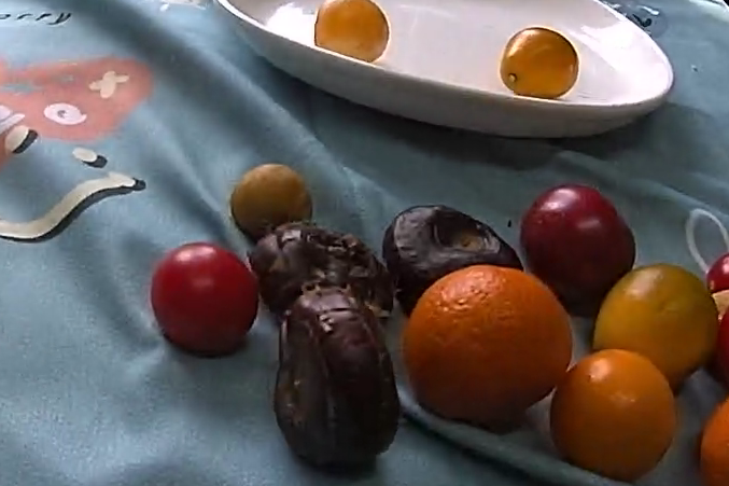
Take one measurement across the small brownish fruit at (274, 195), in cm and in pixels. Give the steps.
True span ~ 2.6 cm
Opposite edges: (231, 211), (305, 184)
Span in the image = sqrt((305 - 231)**2 + (211 - 184)**2) = 79 px
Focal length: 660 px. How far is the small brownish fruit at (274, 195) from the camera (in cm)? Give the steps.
Distance = focal length * true span / span in the image = 660 * 2.6 / 79 = 21.7 cm
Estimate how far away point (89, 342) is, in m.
0.183
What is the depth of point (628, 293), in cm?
18.1
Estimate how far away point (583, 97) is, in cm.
31.9
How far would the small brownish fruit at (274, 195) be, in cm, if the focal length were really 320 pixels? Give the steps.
Distance = focal length * true span / span in the image = 320 * 2.6 / 79 = 10.5 cm
